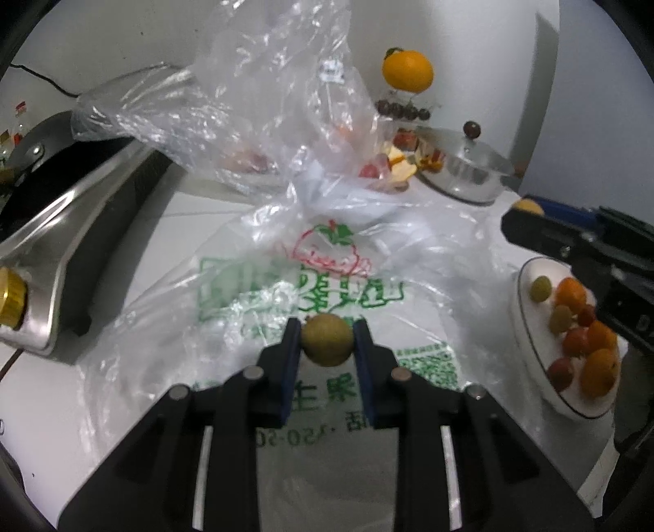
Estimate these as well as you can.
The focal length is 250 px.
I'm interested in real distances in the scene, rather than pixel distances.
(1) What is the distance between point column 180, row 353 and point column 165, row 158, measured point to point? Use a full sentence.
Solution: The estimated distance from point column 165, row 158 to point column 180, row 353 is 29.7 centimetres.
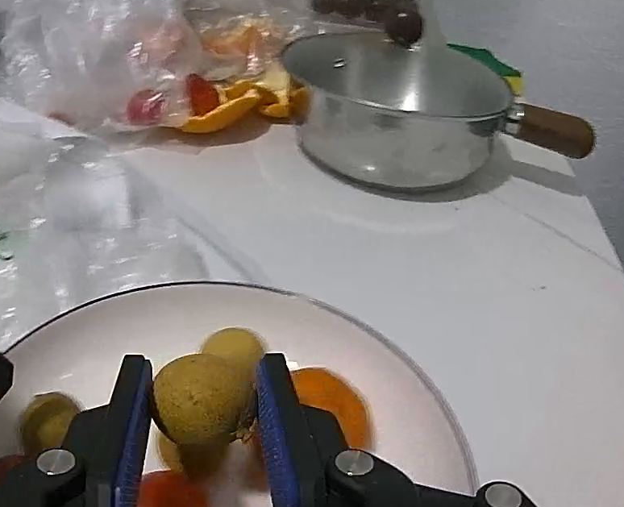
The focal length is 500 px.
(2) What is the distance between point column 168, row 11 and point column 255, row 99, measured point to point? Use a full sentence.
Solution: The estimated distance from point column 255, row 99 to point column 168, row 11 is 9.1 centimetres.
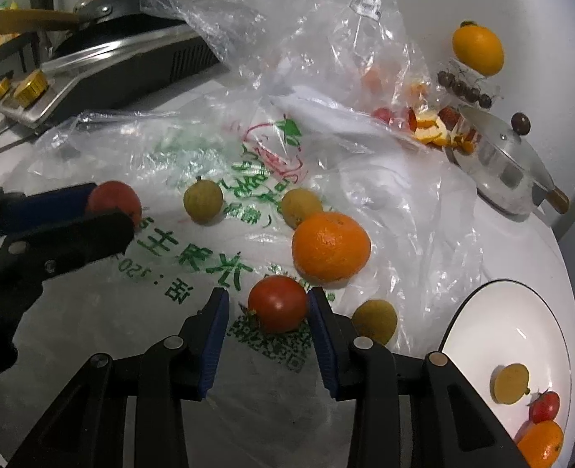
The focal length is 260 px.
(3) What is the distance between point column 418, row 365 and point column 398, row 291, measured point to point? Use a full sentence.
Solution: The estimated distance from point column 398, row 291 to point column 418, row 365 is 6.7 centimetres.
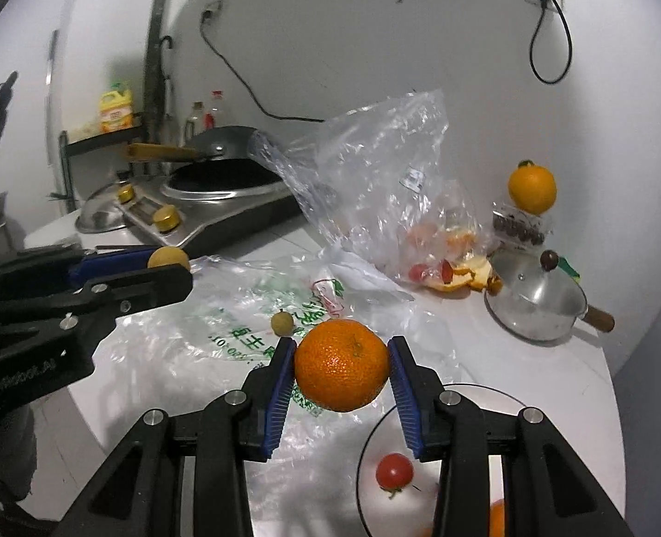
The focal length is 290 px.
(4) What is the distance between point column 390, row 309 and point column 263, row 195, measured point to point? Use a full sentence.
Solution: The estimated distance from point column 263, row 195 to point column 390, row 309 is 27.4 centimetres.
